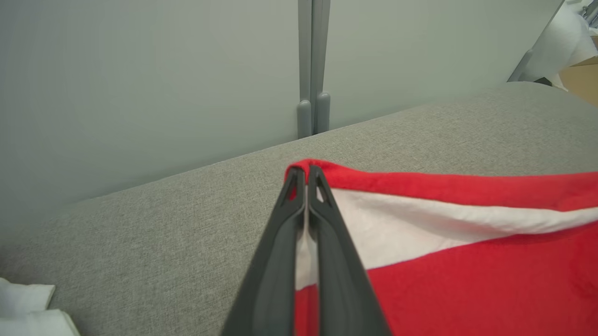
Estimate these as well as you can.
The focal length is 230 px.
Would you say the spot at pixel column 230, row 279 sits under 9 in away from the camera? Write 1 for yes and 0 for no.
1
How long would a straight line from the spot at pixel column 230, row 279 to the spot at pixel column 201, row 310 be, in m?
Somewhere around 0.025 m.
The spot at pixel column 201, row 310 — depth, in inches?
I'd estimate 5.7 in.
